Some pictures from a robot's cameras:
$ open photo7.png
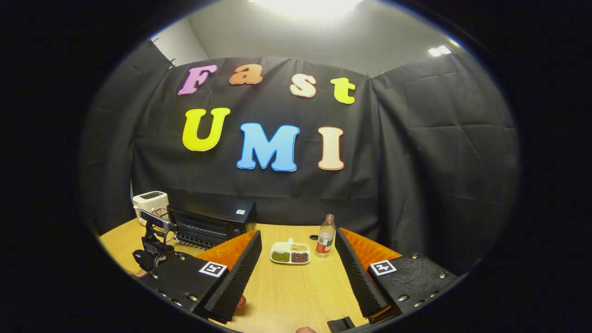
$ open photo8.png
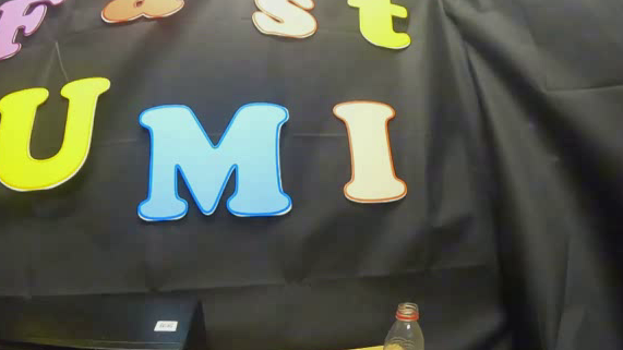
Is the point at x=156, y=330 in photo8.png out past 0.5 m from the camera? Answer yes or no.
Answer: No
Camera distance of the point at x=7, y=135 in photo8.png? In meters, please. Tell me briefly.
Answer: I'd say 0.591 m.
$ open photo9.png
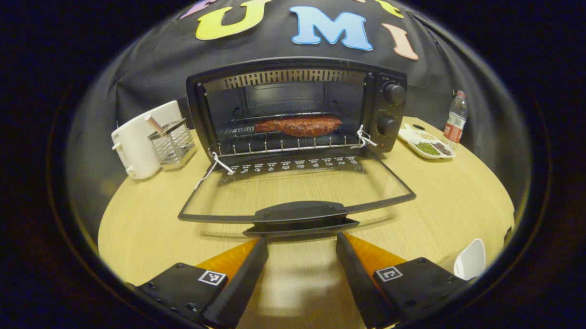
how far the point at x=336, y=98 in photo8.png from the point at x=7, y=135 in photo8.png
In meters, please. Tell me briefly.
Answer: It's about 0.785 m.
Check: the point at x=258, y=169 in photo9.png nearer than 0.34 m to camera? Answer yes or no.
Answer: Yes
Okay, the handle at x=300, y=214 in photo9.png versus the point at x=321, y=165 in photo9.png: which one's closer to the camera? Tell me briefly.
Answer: The handle at x=300, y=214 in photo9.png, it seems.
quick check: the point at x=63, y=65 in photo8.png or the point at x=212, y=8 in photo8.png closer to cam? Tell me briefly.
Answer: The point at x=63, y=65 in photo8.png is in front.
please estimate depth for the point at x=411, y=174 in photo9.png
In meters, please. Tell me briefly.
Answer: Its depth is about 0.233 m.
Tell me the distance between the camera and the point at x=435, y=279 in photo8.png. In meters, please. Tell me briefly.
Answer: It's about 0.755 m away.
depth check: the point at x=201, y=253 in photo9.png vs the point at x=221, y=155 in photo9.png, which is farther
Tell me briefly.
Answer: It's the point at x=221, y=155 in photo9.png.
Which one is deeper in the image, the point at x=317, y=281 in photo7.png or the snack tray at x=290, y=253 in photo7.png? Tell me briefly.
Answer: the snack tray at x=290, y=253 in photo7.png
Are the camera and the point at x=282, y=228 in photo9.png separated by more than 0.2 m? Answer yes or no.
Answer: No
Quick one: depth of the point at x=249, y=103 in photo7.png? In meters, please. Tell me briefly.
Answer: Looks like 0.732 m.
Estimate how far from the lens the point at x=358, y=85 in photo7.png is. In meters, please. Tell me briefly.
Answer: That's 0.834 m.
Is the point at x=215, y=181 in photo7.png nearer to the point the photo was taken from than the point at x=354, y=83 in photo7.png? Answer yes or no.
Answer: Yes
